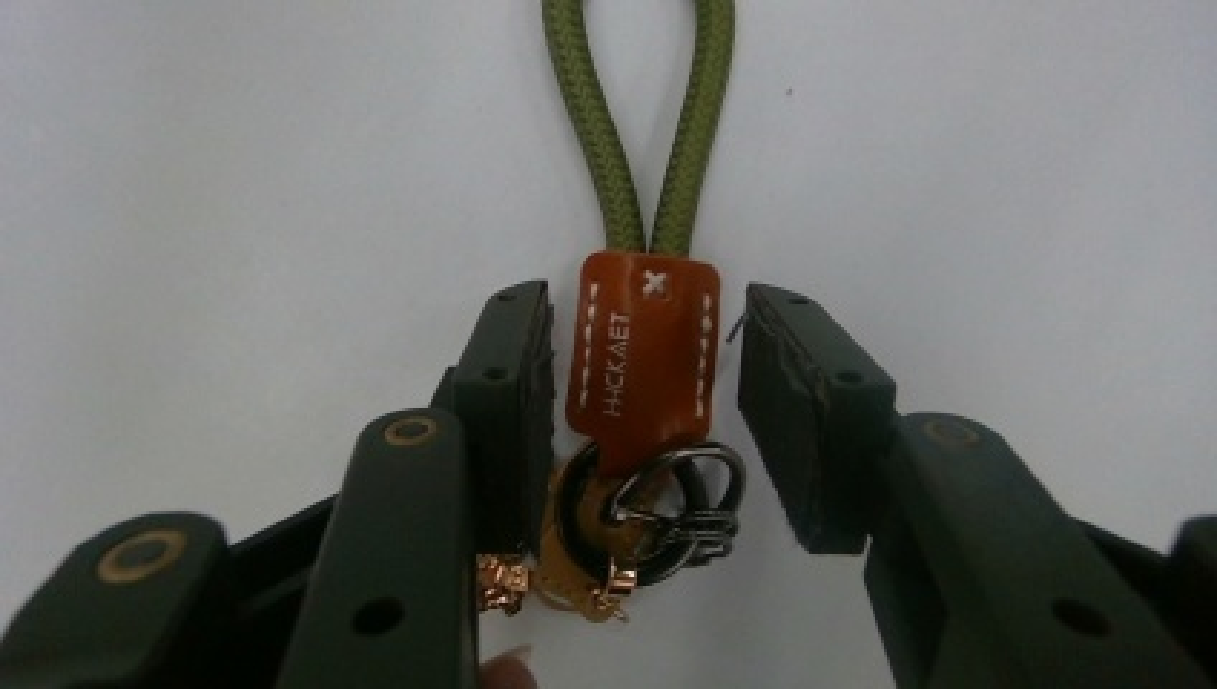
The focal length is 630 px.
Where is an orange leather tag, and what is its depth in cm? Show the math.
Location: (641, 388)
Endpoints: (633, 472), (652, 257)
Size in the image = √((652 - 633)² + (472 - 257)²) = 216 px
Physical size ≈ 3.8 cm
Distance = focal length · physical size / size in the image = 630 · 3.8 / 216 = 11.1 cm
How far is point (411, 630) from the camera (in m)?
0.05
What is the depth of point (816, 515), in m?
0.08
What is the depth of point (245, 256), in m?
0.12
